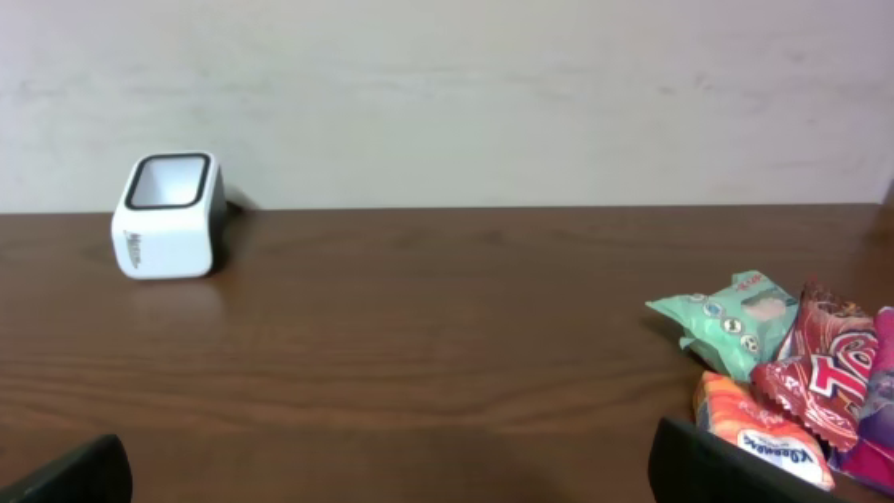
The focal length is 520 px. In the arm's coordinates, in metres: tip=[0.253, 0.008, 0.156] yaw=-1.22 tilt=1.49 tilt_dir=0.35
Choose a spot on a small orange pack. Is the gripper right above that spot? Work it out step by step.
Small orange pack: pixel (743, 420)
Spot straight below the gripper: below the image
Gap right in the image ≈ 0.183 m
Gap up in the image ≈ 0.131 m
Image right, in the arm's axes = (cos(yaw), sin(yaw)) = (cos(-1.22), sin(-1.22)) = (0.344, -0.939)
Image up, in the arm's axes = (-sin(yaw), cos(yaw)) = (0.939, 0.344)
Move = gap right · image right + gap up · image up = 0.183 · (0.344, -0.939) + 0.131 · (0.939, 0.344) = (0.186, -0.127) m
Target = tip + move = (0.253, 0.008) + (0.186, -0.127) = (0.439, -0.119) m
Length of the move = √(0.186² + (-0.127)²) = 0.225 m
Lined up (within 0.02 m)? 0.225 ≥ 0.02, so no
